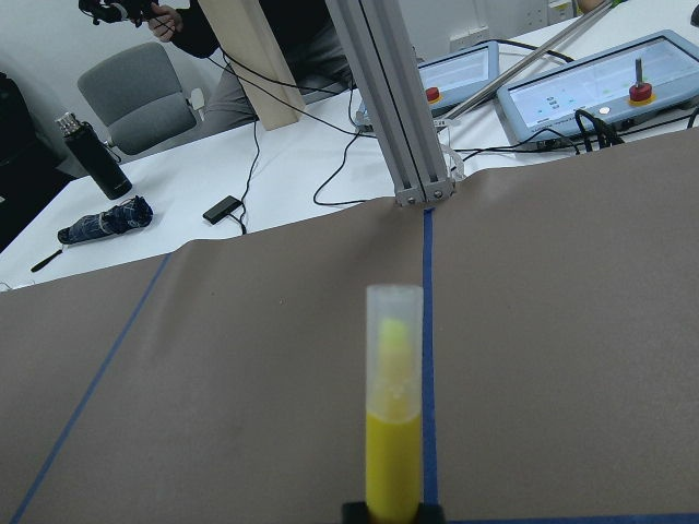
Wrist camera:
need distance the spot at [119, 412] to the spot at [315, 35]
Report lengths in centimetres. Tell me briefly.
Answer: Somewhere around 116.1 cm.
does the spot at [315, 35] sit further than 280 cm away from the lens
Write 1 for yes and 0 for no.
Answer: 0
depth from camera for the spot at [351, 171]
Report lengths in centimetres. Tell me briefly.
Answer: Somewhere near 96.1 cm.
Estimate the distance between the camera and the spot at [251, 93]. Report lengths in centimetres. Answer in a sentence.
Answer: That's 120.6 cm.
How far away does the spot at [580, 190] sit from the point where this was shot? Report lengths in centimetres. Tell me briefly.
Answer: 52.6 cm, roughly.
